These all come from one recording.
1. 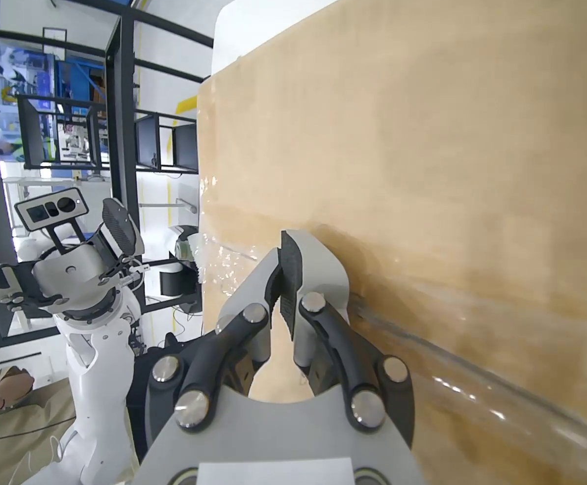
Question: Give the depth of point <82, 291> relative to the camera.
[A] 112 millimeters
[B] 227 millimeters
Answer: B

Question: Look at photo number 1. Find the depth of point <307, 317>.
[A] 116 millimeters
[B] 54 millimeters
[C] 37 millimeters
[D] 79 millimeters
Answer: D

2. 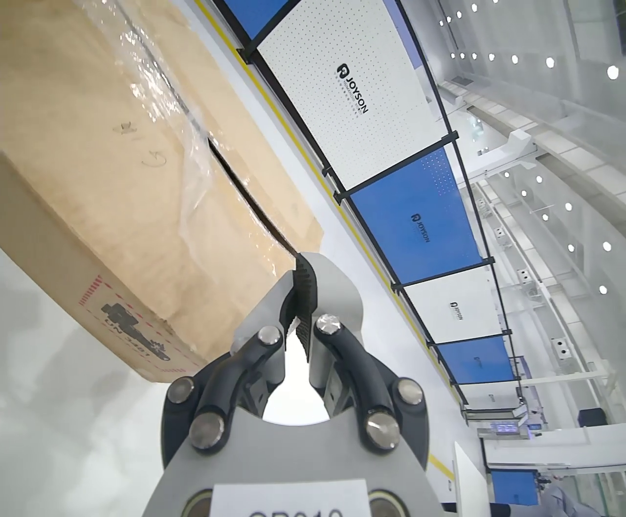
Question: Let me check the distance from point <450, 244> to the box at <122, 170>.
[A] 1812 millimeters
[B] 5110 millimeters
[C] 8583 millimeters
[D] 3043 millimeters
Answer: D

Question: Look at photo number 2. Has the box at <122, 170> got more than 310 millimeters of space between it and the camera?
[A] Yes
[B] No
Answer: B

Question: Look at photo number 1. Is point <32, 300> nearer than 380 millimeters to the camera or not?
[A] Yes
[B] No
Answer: A

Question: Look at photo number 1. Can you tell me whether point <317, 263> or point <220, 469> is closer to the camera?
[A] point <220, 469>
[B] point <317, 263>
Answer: A

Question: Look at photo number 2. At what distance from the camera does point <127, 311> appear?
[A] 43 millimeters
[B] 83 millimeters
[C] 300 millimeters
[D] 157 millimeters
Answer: D

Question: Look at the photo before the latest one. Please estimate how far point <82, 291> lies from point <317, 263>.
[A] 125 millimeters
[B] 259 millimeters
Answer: B

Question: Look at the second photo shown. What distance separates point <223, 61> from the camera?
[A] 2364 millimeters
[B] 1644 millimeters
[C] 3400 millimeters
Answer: B

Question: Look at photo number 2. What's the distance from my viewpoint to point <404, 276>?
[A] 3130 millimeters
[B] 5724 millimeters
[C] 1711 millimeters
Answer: A

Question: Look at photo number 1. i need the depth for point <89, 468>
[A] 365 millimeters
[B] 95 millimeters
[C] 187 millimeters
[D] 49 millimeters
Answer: A

